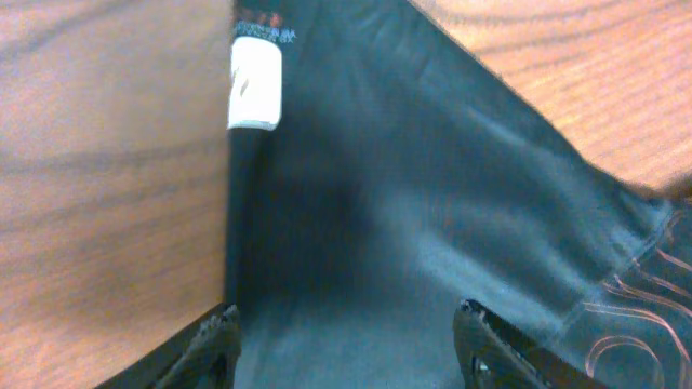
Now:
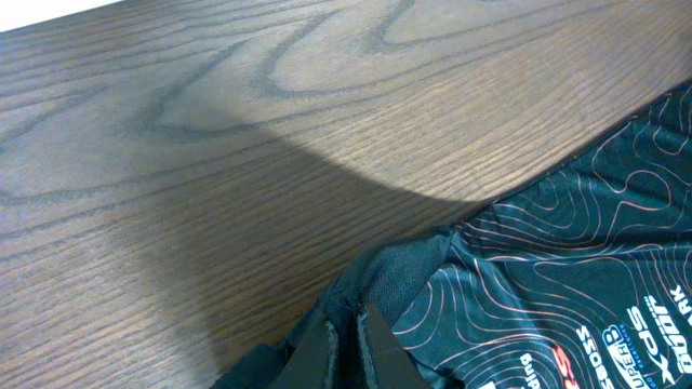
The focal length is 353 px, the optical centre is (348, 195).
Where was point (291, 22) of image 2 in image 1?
out of view
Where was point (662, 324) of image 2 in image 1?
out of view
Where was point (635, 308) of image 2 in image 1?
out of view
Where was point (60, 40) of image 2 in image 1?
out of view
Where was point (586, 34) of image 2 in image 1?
out of view
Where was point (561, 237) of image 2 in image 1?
out of view
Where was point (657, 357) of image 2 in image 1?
out of view
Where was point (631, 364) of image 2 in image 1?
out of view
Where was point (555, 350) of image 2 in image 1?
out of view
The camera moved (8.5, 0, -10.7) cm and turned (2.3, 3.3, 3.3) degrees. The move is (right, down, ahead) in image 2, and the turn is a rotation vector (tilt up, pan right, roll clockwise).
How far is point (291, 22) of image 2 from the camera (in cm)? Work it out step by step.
Match in image 1: out of view, so can't triangulate
Estimated depth: about 29.7 cm
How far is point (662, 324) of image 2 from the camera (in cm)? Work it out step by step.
Match in image 1: out of view, so can't triangulate
Estimated depth: about 30.7 cm
